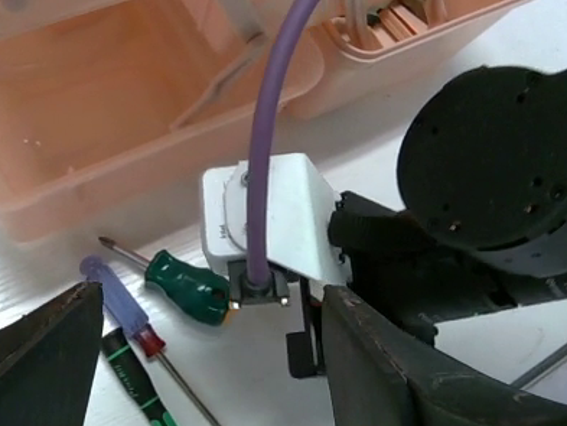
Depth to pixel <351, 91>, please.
43.2cm
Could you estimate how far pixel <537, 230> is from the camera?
16.8cm
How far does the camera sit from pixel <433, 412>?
6.9cm
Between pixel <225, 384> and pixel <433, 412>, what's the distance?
30.7cm
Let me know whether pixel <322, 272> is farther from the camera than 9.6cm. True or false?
true
